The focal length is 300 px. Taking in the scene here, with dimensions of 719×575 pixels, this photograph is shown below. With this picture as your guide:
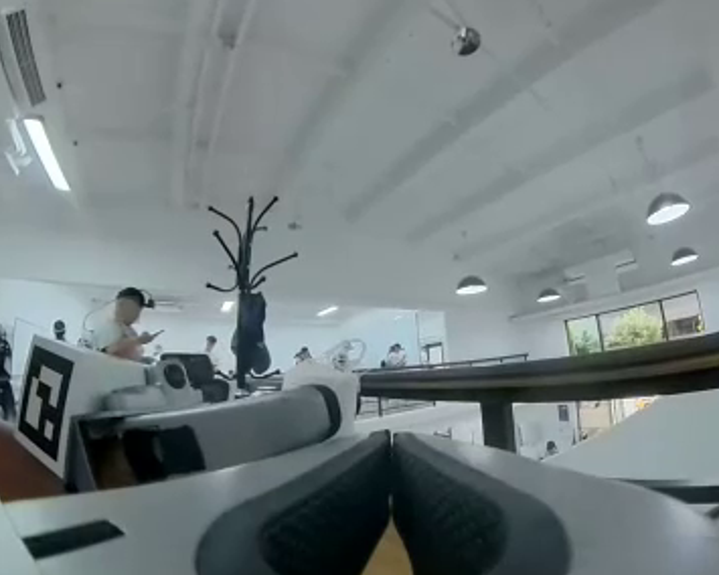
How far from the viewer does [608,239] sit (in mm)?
5764

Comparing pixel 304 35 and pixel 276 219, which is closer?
pixel 304 35

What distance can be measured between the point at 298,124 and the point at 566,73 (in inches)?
132.57

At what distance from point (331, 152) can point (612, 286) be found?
6.693m

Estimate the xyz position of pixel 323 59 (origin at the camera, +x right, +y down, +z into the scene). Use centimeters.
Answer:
(-41.9, -237.5, 274.3)

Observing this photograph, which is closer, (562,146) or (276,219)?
(562,146)

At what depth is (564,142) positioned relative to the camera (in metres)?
3.765

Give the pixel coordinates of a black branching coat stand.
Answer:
[248,290]

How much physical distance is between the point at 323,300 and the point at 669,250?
300.29 inches

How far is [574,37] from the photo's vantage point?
7.259 feet

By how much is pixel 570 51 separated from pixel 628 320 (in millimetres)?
6247

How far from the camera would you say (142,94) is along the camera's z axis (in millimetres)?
2716

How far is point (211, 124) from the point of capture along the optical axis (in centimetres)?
314.4

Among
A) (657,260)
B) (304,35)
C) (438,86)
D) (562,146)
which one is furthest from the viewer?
(657,260)

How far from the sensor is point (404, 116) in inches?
141.33

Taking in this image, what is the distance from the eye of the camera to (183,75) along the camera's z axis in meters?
2.431

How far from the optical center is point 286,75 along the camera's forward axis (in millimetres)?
2893

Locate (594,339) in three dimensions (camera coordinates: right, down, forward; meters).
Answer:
(5.622, 1.285, 6.091)
